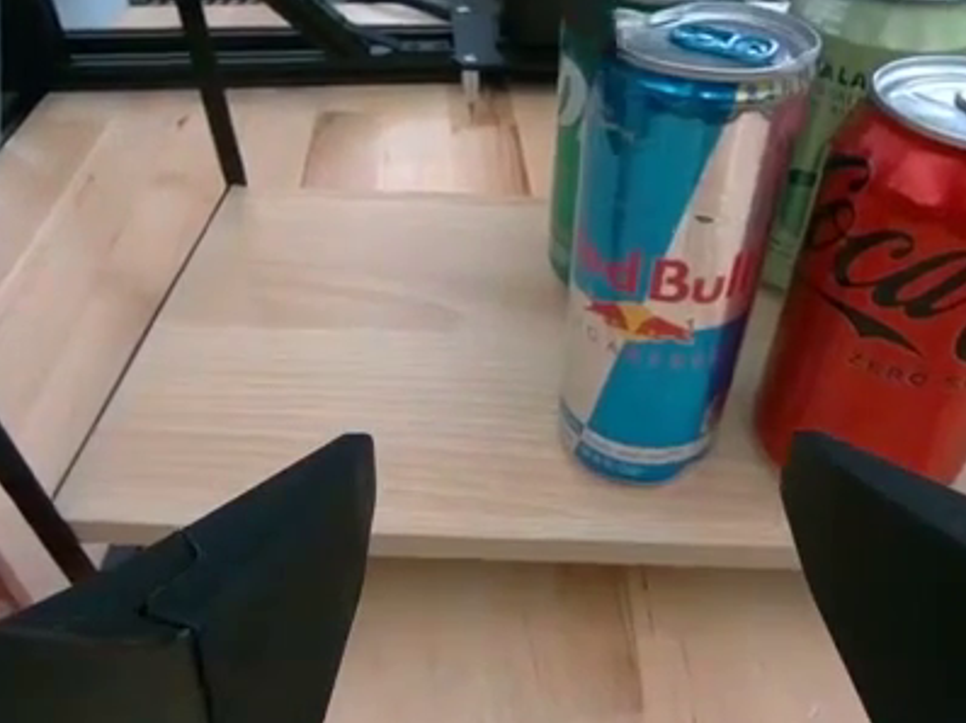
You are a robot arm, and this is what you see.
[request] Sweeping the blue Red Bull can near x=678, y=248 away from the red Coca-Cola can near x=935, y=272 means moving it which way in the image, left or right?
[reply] left
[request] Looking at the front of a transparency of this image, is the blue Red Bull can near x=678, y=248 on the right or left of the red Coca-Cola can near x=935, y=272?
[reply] left
